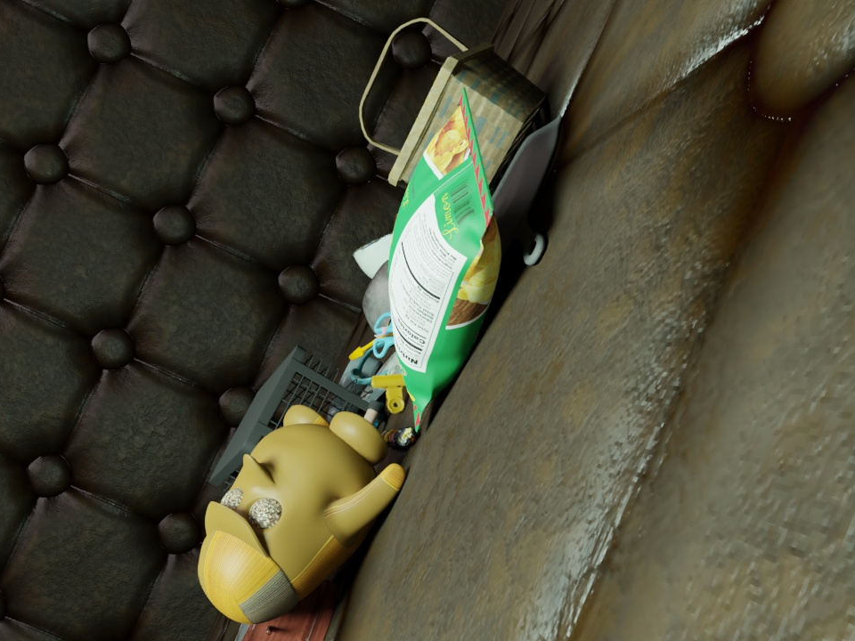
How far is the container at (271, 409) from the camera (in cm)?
109.0
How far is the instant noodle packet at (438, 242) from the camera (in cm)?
75.0
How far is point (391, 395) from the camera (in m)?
0.950
